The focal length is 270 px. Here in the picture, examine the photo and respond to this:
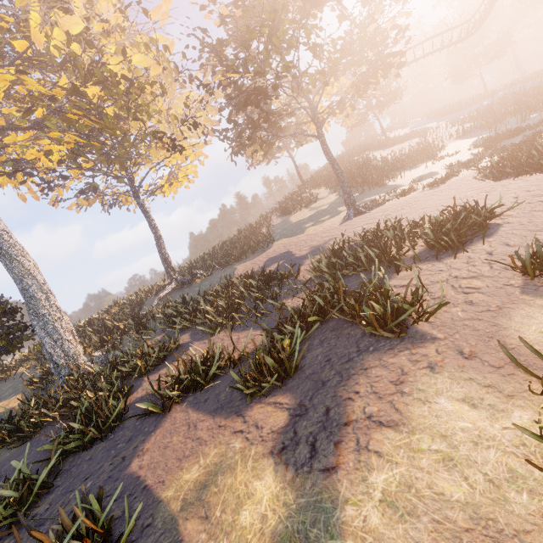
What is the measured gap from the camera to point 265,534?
355 cm

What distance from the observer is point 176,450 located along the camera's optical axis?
570 centimetres

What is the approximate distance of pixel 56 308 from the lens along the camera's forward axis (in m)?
12.3

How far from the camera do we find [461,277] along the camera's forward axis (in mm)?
7363

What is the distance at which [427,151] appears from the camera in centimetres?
2798

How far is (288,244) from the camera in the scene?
20.7 meters

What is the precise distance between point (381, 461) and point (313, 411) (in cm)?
149

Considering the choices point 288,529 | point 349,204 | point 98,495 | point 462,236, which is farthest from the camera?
point 349,204

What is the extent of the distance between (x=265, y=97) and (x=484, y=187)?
43.8 ft

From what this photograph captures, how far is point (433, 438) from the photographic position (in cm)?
389

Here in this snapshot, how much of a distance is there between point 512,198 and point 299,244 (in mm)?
11497

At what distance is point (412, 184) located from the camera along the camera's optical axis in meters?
21.3

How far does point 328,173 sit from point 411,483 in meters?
37.0

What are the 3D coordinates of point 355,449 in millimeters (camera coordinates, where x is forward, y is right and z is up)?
(4145, 1276, -2713)

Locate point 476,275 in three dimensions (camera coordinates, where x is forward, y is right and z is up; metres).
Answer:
(7.21, 5.44, -0.10)

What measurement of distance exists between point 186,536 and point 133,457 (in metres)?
2.82

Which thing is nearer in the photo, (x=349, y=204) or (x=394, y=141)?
(x=349, y=204)

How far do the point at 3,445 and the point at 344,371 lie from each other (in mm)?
10882

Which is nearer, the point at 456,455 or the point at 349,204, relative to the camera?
the point at 456,455

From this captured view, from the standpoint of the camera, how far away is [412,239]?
412 inches

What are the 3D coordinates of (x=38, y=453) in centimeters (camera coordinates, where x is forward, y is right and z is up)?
(788, -676, -528)

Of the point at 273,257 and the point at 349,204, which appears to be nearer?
the point at 273,257

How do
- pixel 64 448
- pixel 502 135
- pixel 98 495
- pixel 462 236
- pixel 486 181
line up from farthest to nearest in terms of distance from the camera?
pixel 502 135 > pixel 486 181 > pixel 462 236 > pixel 64 448 > pixel 98 495
